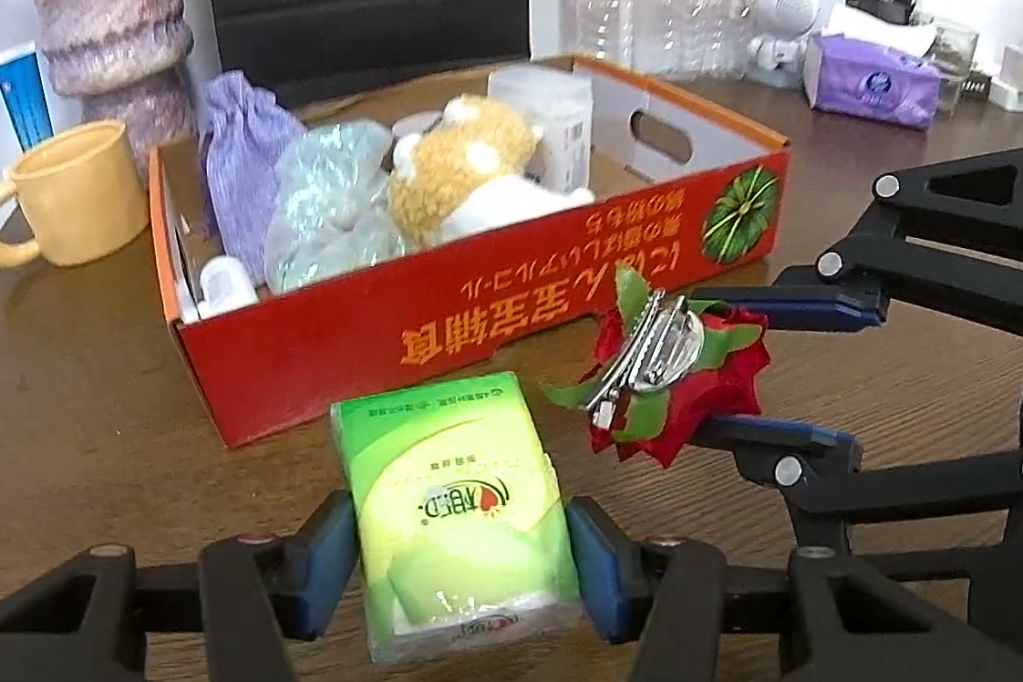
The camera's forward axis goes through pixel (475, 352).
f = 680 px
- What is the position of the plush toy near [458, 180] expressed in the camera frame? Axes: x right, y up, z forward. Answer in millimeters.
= (-3, 81, 334)
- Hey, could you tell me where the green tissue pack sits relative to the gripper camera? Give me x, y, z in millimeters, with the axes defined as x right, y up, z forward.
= (-3, -31, 150)
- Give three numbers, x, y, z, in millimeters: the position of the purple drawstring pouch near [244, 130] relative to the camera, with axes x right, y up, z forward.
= (-136, 131, 394)
